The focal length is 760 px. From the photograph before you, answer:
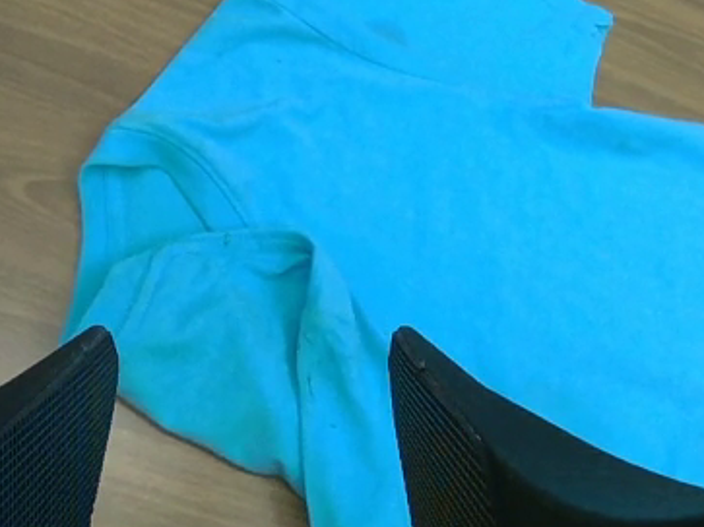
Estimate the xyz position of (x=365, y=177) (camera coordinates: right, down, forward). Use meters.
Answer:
(0.006, -0.044, 0.390)

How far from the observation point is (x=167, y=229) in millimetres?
349

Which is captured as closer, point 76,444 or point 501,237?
point 76,444

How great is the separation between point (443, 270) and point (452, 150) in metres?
0.07

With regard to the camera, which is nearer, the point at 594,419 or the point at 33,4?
the point at 33,4

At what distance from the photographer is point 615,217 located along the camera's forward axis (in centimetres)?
43.6

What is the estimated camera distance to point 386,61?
1.365 feet

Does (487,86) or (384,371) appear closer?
(384,371)

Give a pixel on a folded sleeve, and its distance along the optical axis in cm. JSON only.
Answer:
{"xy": [239, 340], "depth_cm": 34.0}

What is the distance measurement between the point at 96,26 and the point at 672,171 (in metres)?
0.33

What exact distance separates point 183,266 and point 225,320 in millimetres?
32

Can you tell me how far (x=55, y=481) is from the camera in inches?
4.16

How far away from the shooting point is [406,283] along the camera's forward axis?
38.0 centimetres

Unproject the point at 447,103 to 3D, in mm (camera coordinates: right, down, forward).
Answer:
(51, -88, 421)

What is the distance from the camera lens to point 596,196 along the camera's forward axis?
436mm

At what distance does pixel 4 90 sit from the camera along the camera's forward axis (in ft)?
1.13

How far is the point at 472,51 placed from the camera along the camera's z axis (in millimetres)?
439

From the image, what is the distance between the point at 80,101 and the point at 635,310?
1.006 ft
